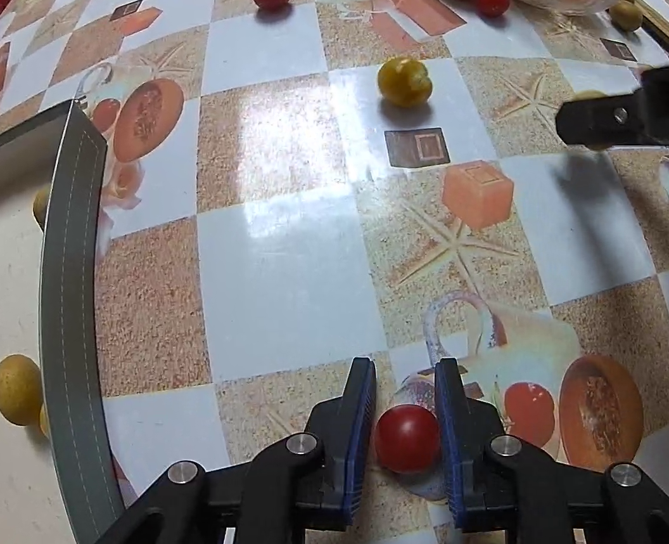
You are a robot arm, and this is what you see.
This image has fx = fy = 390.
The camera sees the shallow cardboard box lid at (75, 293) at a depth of 13.1 centimeters.
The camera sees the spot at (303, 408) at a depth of 12.8 centimeters.
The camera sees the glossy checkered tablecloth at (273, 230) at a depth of 14.8 centimeters.
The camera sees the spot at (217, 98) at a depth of 17.1 centimeters.
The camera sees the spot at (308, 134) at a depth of 16.1 centimeters.
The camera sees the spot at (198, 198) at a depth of 15.5 centimeters.
